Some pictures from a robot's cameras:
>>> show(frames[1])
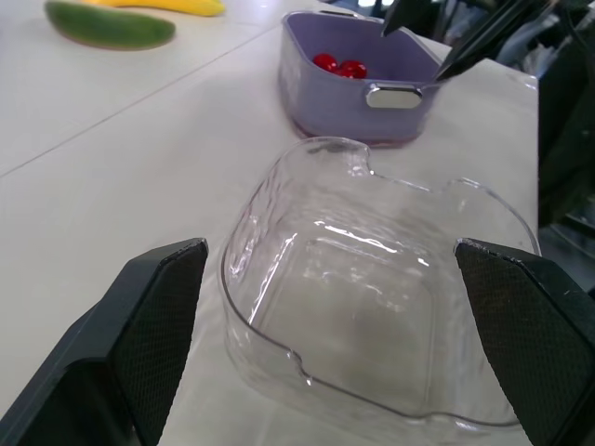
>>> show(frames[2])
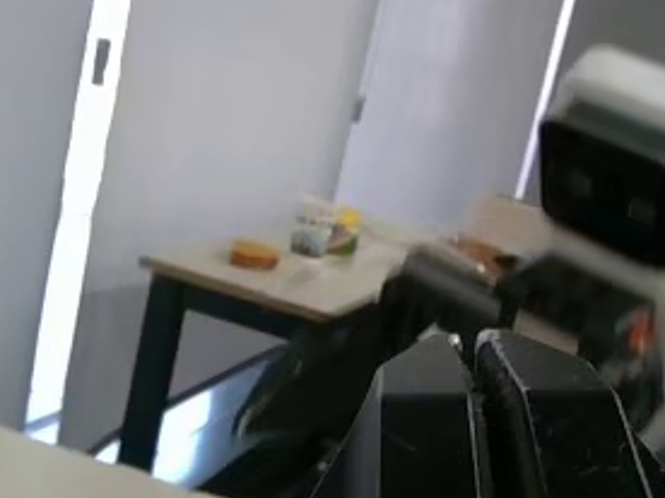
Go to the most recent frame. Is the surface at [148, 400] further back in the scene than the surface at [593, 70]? Yes.
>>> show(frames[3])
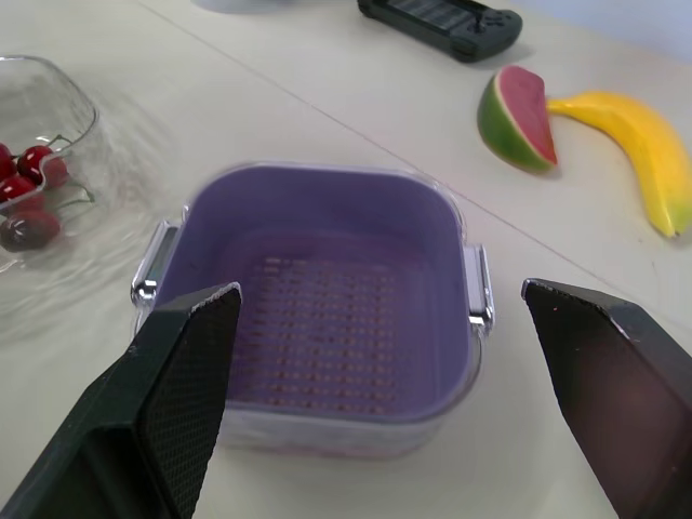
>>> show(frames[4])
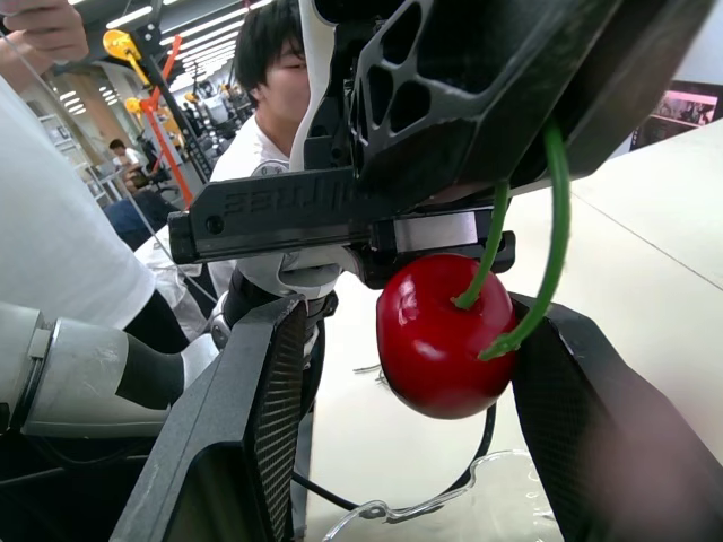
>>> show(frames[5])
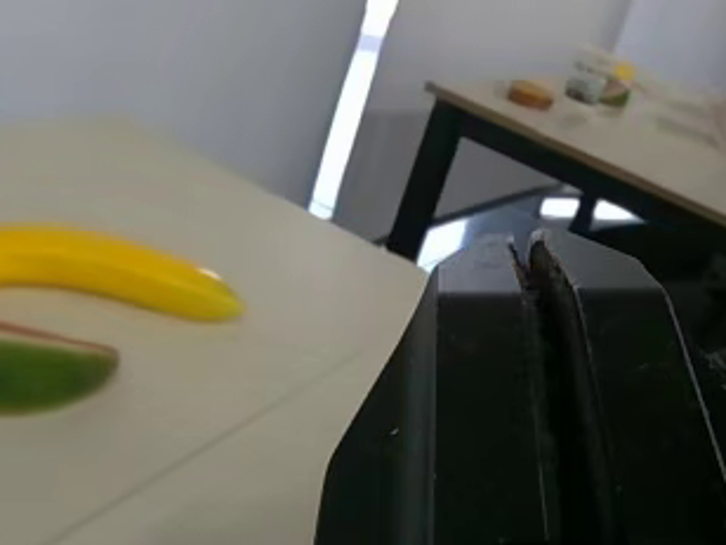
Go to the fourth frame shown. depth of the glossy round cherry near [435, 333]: 0.078m.
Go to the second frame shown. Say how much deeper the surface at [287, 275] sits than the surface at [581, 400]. 1.339m.
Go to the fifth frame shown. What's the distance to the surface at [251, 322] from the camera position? 0.608m.
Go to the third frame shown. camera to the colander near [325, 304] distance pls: 0.261m.
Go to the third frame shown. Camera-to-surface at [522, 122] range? 0.368m.
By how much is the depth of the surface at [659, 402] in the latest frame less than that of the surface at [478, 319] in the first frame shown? 0.026m.
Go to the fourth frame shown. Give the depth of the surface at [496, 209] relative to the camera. 0.069m.
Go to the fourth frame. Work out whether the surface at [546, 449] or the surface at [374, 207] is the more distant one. The surface at [374, 207].
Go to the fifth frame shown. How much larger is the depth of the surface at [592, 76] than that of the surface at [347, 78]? 0.211m.
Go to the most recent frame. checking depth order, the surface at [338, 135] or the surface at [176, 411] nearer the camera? The surface at [176, 411].
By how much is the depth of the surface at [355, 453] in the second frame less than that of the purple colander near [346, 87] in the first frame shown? 0.227m.
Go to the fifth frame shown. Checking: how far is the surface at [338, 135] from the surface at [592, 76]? 0.498m.
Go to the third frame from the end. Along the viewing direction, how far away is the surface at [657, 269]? 0.299m.
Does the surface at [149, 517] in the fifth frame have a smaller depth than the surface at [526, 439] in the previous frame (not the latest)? No.
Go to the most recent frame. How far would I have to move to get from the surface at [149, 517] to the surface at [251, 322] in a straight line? 0.196m.
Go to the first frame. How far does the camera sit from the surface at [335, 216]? 0.289m.
